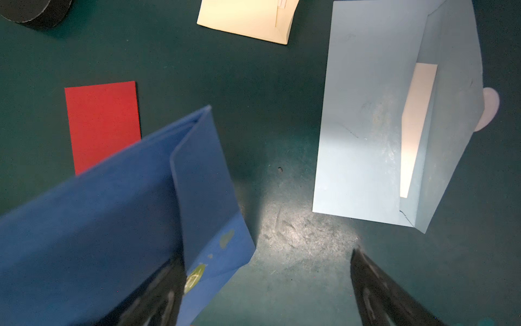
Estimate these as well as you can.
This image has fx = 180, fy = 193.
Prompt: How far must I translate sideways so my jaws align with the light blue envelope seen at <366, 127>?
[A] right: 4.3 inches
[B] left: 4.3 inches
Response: [A]

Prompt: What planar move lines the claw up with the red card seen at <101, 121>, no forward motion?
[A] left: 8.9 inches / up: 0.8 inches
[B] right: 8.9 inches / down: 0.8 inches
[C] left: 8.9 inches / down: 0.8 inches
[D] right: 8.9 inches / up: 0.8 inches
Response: [A]

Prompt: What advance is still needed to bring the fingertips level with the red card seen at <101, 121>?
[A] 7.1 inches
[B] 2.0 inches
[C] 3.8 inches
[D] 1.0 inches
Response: [A]

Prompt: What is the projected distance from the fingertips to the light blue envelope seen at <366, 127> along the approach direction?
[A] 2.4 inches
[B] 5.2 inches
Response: [B]

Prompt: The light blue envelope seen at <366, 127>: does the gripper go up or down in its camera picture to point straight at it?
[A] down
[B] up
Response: [B]

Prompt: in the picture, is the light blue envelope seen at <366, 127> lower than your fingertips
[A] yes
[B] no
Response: [B]

